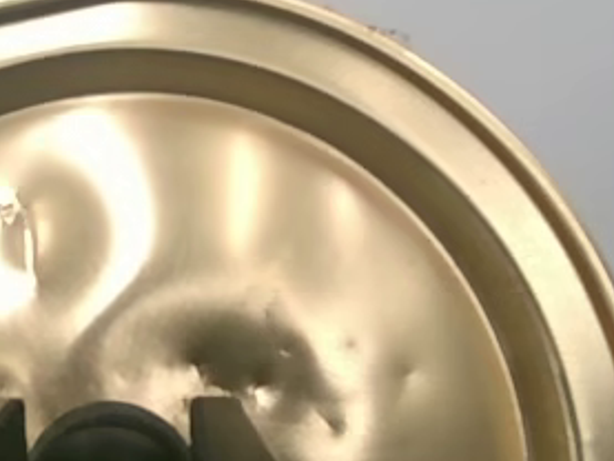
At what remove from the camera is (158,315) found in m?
0.137

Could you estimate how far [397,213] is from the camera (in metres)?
0.148

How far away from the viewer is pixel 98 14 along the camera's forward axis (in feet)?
0.459

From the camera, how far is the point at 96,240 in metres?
0.138

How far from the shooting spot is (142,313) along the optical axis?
0.450 feet

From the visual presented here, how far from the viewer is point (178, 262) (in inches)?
5.50

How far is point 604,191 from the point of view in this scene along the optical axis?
0.412 meters

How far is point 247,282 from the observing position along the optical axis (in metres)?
0.141

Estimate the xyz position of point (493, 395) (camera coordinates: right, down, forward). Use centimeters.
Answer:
(3.0, 2.7, 14.5)

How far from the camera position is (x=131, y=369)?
13.5 centimetres
